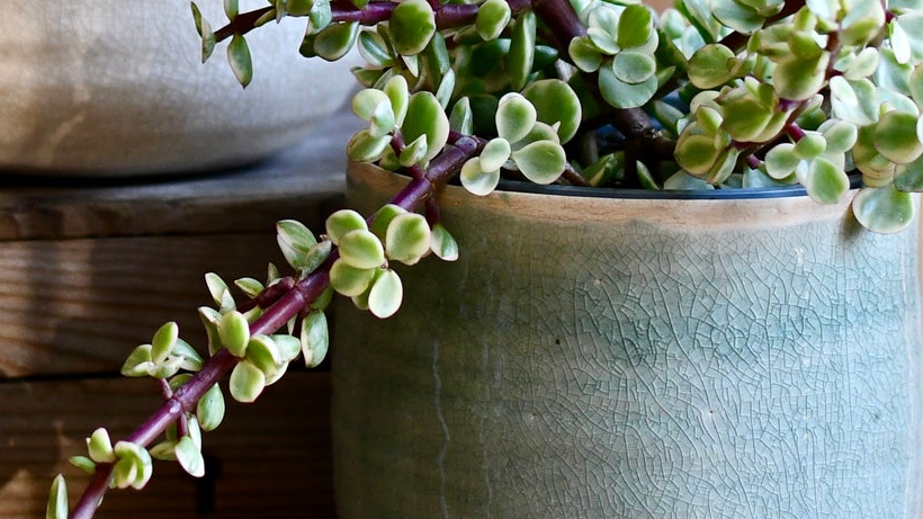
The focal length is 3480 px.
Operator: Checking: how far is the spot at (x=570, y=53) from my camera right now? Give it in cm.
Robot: It's about 79.9cm away.
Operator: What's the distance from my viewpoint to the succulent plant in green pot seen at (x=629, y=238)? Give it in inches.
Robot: Depth: 30.2in.
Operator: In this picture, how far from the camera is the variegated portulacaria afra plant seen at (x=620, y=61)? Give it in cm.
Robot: Depth: 79.0cm.
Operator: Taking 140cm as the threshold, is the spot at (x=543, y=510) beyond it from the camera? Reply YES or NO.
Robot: NO
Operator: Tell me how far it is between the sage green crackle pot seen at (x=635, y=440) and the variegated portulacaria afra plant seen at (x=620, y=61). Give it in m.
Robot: ~0.085m
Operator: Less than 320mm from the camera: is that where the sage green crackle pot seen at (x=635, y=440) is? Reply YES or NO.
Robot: NO
